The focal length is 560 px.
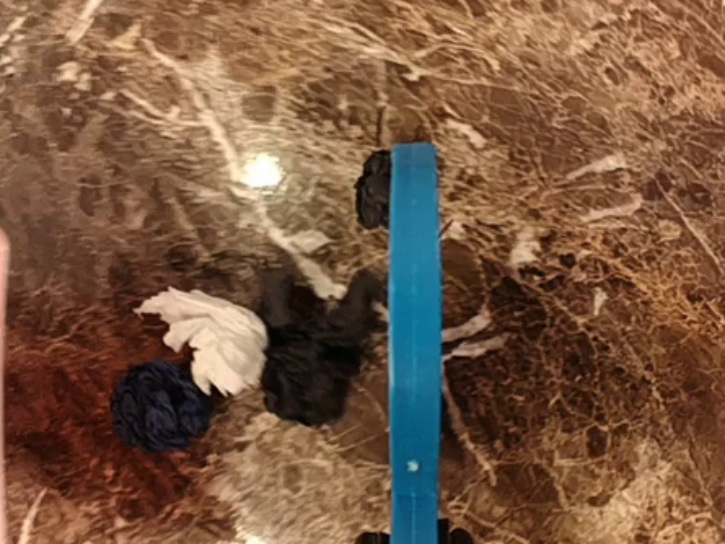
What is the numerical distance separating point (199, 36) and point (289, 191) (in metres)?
0.087

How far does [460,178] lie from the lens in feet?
0.627

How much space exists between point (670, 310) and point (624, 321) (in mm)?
17

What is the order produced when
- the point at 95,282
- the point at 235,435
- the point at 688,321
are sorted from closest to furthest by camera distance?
the point at 688,321 → the point at 235,435 → the point at 95,282

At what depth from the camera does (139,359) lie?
20.5 centimetres

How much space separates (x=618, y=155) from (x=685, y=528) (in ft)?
0.446

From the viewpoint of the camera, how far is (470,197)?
19.0 cm

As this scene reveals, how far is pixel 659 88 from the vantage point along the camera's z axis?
18.2 centimetres

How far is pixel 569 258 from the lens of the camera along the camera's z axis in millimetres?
180

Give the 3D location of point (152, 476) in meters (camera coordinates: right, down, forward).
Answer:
(-0.082, 0.079, 0.197)

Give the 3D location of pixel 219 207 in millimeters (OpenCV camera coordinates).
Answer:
(-55, -24, 207)

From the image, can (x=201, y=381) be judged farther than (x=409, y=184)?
Yes

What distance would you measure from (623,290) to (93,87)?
9.40 inches

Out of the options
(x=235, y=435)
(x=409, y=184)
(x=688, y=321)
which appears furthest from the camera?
(x=235, y=435)

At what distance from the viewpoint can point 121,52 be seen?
0.754 feet

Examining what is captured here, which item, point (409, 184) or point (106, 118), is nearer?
point (409, 184)

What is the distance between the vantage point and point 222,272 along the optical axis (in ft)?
0.666

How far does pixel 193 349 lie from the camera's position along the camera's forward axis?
0.194 metres

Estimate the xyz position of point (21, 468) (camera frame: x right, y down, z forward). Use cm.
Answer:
(-15.5, 8.7, 21.0)

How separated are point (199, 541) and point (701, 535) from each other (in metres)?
0.184

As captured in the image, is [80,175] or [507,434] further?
[80,175]

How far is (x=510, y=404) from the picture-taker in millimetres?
177
